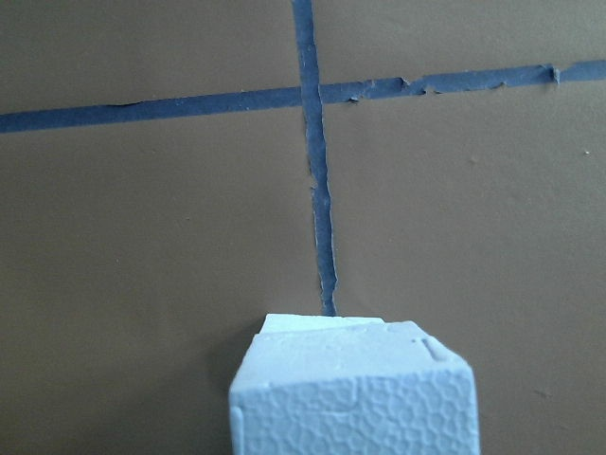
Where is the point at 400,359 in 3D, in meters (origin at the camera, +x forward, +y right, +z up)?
(0.122, 0.027, -0.036)

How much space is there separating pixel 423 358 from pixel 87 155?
193 mm

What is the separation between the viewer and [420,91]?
0.228m

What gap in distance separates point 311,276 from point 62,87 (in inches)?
6.34

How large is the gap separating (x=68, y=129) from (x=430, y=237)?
0.195 m

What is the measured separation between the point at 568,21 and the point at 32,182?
0.290 meters

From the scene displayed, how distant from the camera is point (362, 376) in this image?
112 mm

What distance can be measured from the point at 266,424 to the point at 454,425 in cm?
4.7

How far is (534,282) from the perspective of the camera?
0.230 meters

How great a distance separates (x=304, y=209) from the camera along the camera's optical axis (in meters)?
0.228

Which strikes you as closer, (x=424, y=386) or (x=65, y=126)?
(x=424, y=386)

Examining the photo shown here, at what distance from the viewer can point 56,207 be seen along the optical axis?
227 mm

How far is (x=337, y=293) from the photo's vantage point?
229 millimetres

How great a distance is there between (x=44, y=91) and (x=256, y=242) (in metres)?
0.134

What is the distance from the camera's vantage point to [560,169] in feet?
0.751

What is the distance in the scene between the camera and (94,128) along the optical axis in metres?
0.227

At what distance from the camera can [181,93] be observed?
22.7 centimetres

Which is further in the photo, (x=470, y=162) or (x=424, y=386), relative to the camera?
(x=470, y=162)

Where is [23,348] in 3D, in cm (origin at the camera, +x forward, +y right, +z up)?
(22.8, -14.6, -6.1)

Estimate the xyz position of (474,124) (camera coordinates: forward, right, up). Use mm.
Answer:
(228, 89, 55)

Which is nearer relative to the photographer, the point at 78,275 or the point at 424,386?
the point at 424,386
